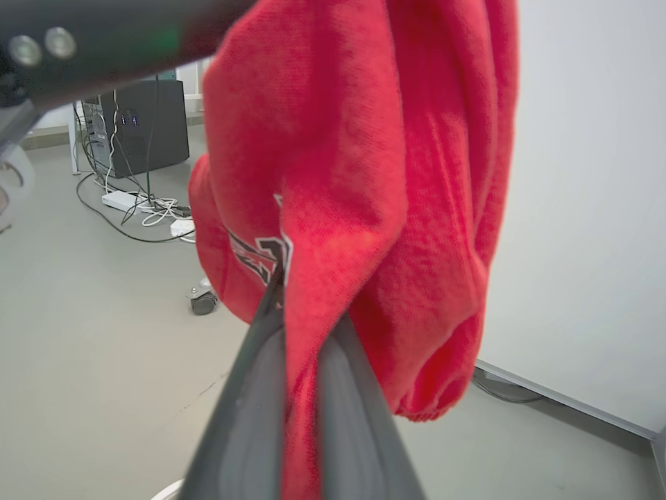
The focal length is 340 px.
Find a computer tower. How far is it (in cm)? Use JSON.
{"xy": [142, 110], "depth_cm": 169.4}
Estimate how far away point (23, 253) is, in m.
1.093
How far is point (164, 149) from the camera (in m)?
2.000
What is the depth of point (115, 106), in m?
1.572
